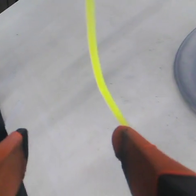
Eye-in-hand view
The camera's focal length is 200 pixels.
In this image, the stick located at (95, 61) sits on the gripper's right.
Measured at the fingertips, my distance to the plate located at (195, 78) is 29 centimeters.
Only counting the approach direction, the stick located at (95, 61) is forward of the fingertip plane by 34 centimeters.
